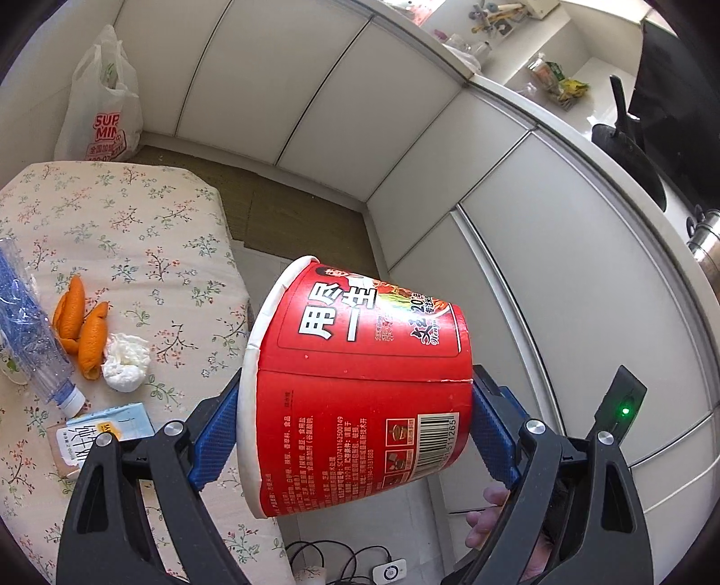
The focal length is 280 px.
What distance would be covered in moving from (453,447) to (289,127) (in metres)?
0.977

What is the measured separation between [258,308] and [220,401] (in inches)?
23.93

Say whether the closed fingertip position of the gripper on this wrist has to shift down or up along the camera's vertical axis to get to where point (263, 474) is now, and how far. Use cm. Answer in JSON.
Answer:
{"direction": "down", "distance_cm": 2.7}

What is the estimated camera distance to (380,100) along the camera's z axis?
2.458 ft

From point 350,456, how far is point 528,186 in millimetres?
659

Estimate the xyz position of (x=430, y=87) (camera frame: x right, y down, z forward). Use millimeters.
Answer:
(257, -715, 717)

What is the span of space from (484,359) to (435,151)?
67.3 cm

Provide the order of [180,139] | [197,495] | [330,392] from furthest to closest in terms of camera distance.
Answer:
[180,139] > [330,392] > [197,495]

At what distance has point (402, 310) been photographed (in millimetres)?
111

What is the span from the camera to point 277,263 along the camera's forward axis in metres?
0.777

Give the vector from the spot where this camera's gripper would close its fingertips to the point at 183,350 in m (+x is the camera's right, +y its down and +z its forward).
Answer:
(-0.193, 0.024, 0.135)

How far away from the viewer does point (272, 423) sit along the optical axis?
82 millimetres

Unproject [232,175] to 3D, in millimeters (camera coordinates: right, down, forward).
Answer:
(-445, -445, 872)

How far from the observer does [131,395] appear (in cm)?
20.2

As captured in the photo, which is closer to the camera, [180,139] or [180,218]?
[180,218]

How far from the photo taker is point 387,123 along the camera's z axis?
83.0 centimetres

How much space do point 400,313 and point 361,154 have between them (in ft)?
3.203

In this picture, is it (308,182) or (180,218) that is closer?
(180,218)

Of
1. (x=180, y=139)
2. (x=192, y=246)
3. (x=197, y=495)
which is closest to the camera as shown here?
(x=197, y=495)

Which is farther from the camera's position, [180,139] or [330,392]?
[180,139]

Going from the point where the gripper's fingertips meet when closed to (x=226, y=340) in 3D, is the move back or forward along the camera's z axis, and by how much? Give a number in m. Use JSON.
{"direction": "forward", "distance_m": 0.174}

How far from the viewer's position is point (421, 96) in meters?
0.745

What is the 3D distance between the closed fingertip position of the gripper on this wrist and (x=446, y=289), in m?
0.596

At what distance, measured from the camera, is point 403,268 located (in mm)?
834

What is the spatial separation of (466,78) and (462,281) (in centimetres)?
72.7

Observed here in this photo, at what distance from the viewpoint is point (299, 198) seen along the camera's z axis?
1013mm

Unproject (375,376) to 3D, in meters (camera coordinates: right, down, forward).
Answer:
(0.007, 0.027, 0.093)
